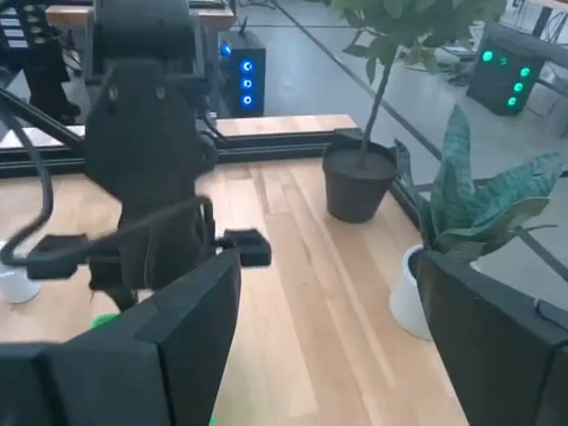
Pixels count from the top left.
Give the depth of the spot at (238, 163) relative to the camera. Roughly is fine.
Approximately 74 cm.
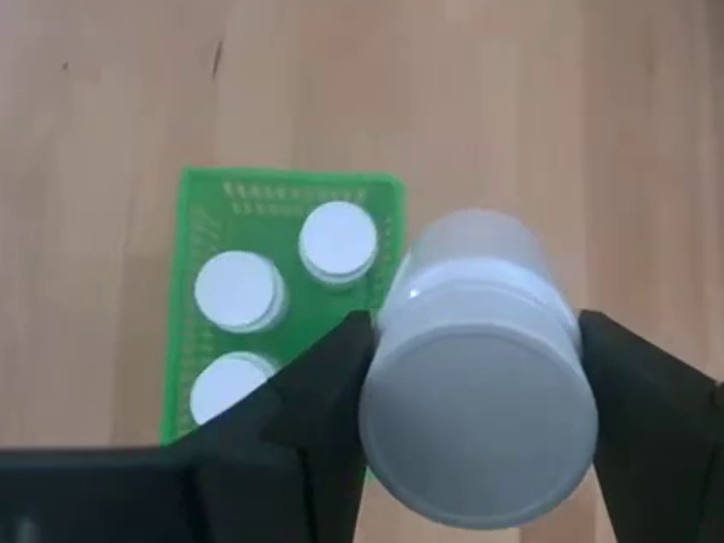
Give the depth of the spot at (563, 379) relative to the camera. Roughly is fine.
Approximately 8 cm.
